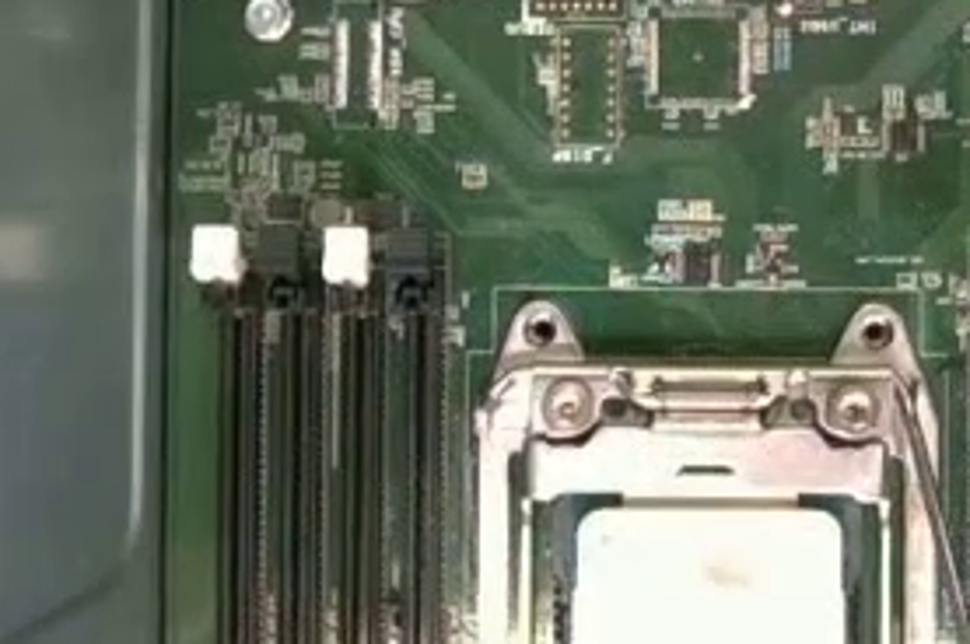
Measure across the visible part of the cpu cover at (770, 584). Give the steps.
True span ≈ 7.5 cm
Endpoints: (481, 584), (936, 584)
Span in the image = 936 − 481 = 455 px
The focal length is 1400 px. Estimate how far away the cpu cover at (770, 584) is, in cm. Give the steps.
Depth = focal length × true span / span in the image = 1400 × 7.5 / 455 = 23.1 cm
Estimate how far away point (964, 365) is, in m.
0.231
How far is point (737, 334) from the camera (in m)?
0.232
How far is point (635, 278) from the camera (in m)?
0.232
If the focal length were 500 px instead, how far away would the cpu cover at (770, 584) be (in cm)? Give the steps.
Depth = focal length × true span / span in the image = 500 × 7.5 / 455 = 8.2 cm
